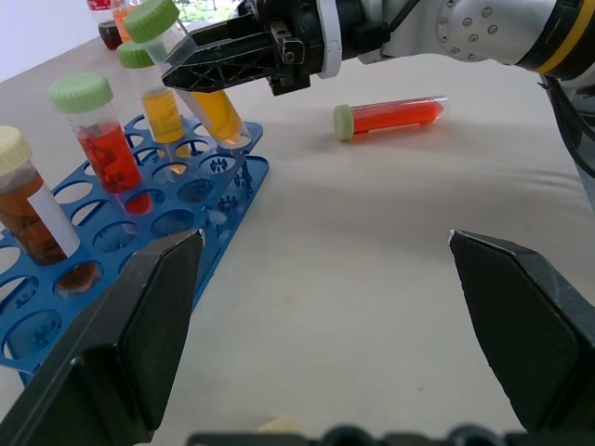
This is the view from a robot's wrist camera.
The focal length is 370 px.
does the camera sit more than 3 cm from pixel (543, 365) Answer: yes
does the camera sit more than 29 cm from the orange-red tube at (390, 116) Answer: yes
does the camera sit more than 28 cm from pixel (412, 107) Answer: yes
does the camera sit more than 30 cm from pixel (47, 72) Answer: yes
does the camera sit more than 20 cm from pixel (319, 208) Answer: yes
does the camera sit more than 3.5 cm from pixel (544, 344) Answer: yes
